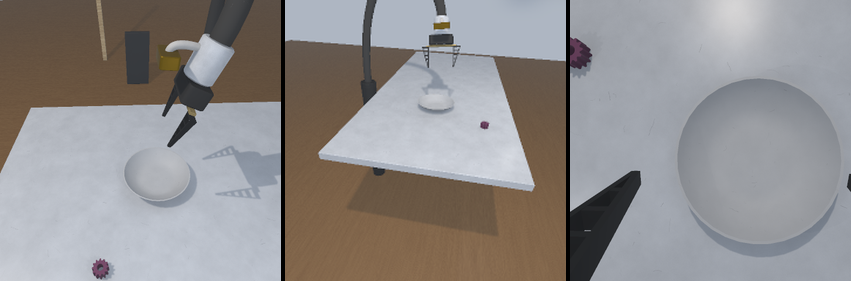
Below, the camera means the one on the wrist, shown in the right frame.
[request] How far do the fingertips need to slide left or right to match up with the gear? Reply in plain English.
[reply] 18.9 cm left to line up with the gear.
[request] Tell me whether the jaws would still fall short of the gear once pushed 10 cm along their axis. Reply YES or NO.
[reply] YES
